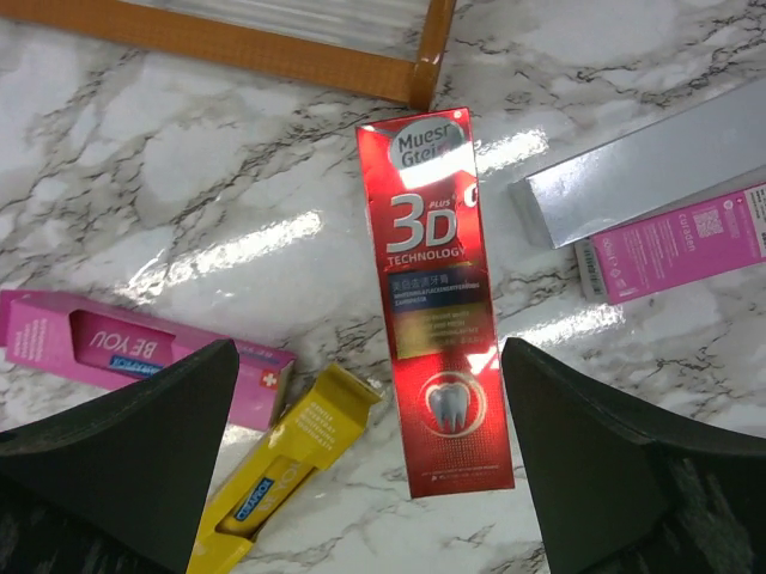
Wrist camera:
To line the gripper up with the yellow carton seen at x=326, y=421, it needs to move 1.0 inches to the left.
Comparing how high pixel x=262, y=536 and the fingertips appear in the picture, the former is lower.
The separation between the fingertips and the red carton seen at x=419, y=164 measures 4.5 inches.
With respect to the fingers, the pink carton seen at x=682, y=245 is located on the right.
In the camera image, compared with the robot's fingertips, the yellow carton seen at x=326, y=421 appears lower.
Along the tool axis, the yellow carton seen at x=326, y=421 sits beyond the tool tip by 1.1 inches.
